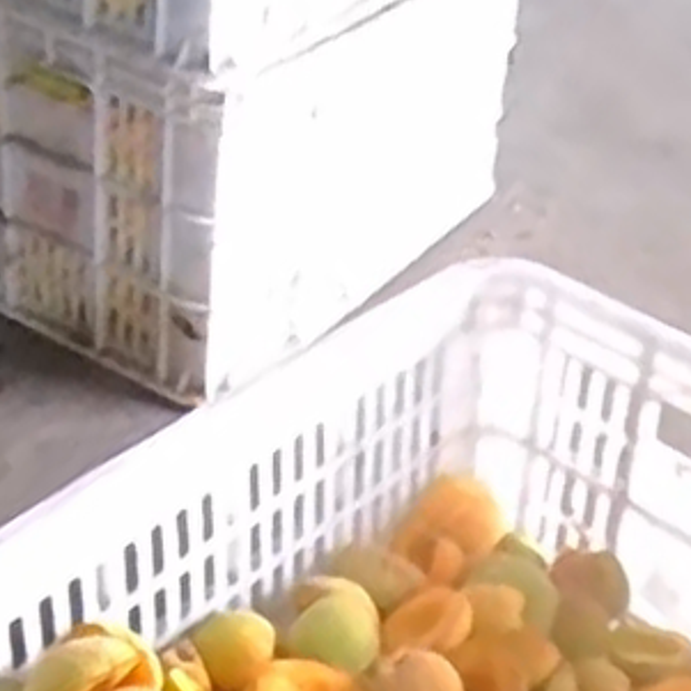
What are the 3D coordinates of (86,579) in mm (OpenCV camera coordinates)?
(-115, 104, 639)

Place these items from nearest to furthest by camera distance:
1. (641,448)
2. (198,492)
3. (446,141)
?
(198,492) < (641,448) < (446,141)

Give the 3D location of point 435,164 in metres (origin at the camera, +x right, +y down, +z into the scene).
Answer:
(0.081, -0.164, 1.264)

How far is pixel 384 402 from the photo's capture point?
2.516 feet

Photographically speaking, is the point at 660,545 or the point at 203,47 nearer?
the point at 660,545

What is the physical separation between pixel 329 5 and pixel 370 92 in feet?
0.400

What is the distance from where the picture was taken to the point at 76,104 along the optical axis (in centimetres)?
102.7

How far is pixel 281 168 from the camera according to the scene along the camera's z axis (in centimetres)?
106.9

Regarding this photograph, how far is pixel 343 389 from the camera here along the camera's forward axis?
73.7cm

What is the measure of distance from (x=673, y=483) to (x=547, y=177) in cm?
64.2

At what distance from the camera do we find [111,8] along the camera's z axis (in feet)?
3.108

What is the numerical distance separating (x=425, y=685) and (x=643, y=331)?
218 millimetres

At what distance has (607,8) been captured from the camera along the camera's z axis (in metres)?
1.652

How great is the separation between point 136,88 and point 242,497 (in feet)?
1.252

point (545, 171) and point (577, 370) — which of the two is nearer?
point (577, 370)

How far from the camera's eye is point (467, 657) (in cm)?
70.7

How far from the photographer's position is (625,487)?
2.581 ft

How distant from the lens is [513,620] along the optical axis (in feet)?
2.420

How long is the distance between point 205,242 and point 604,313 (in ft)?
1.235

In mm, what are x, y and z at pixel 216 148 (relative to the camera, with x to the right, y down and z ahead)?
(-90, -138, 979)

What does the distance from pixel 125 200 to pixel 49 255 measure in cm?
12.0

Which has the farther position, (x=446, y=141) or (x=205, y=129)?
(x=446, y=141)

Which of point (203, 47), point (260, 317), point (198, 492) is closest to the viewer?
point (198, 492)
